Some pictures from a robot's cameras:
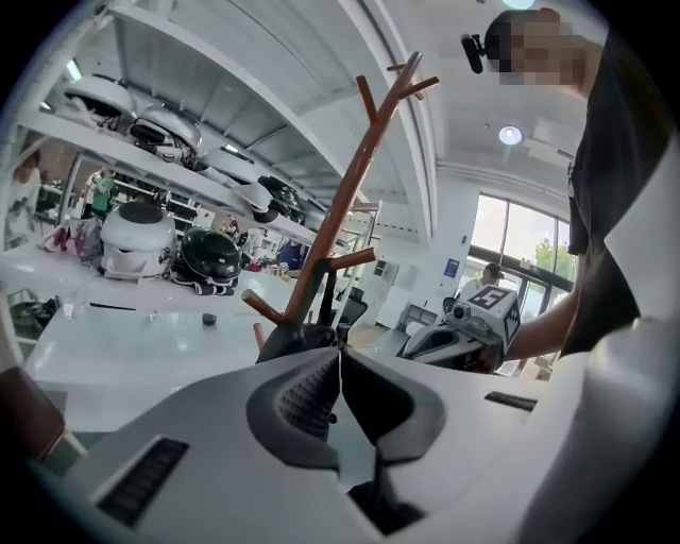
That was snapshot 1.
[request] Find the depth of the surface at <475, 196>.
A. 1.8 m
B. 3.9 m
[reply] B
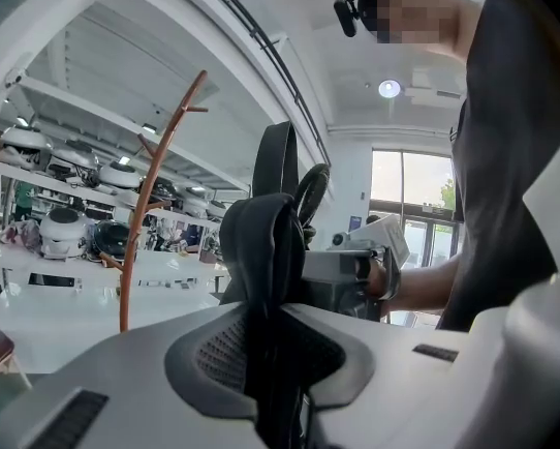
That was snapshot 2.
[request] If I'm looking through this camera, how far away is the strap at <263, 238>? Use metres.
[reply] 0.1 m
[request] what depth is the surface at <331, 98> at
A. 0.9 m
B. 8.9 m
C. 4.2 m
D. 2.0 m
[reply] C
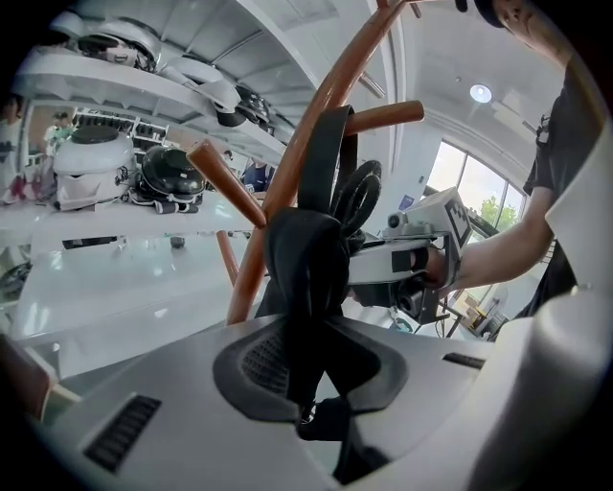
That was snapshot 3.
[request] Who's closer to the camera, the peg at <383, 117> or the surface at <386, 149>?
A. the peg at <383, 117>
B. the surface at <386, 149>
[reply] A
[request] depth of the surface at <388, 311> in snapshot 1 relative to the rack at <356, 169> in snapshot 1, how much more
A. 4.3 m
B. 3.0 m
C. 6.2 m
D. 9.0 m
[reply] A
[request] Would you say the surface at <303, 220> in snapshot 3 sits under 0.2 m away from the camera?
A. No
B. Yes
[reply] B
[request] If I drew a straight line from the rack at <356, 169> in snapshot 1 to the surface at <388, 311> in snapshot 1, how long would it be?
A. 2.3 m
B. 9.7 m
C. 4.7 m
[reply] C
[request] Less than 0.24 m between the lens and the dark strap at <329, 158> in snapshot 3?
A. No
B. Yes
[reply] B
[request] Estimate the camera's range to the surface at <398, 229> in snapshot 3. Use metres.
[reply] 0.2 m
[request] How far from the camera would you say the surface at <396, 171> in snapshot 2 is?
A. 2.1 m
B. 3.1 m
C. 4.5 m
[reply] C
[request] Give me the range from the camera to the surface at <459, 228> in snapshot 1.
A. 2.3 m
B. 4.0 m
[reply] B
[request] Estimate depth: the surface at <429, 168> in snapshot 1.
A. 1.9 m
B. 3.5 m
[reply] A
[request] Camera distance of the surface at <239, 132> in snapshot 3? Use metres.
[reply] 0.5 m
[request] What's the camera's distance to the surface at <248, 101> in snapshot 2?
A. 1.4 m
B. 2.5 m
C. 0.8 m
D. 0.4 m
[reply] A
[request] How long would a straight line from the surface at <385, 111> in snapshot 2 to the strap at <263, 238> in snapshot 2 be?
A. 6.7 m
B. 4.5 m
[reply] A
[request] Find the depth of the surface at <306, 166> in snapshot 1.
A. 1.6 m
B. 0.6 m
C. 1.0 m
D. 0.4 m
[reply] C
